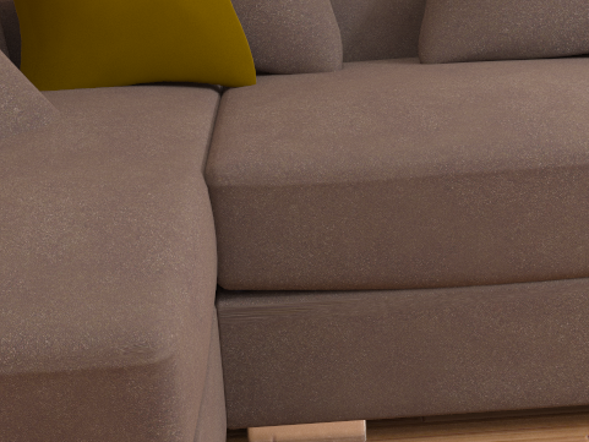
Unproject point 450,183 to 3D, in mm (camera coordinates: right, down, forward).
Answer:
(266, -66, 1868)

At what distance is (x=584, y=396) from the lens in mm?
2013

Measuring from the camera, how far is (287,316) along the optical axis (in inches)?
76.8

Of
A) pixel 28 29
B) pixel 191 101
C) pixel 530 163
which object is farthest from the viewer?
pixel 28 29

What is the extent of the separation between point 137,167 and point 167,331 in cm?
60

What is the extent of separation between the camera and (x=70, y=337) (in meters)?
1.27

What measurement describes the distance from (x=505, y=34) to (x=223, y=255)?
1.00 metres

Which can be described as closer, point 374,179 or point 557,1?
point 374,179

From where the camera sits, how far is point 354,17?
9.07 feet

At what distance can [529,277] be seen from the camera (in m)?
1.93

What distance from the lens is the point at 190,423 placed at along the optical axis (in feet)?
4.50

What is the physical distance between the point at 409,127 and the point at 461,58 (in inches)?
26.0

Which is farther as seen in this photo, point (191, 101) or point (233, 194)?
point (191, 101)

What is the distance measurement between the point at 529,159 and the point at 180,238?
2.14ft

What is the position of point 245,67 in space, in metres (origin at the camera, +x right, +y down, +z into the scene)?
(-0.12, -0.36, 2.53)

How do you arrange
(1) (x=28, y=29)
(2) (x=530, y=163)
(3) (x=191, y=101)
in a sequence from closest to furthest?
1. (2) (x=530, y=163)
2. (3) (x=191, y=101)
3. (1) (x=28, y=29)

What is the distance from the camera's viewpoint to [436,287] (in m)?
1.94

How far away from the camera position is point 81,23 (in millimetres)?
2456

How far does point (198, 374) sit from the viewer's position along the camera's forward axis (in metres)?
1.44

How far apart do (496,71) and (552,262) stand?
0.58m

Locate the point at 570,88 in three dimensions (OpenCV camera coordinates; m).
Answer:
(0.54, -0.26, 2.14)

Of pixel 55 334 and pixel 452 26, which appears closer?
pixel 55 334

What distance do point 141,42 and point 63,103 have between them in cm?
28
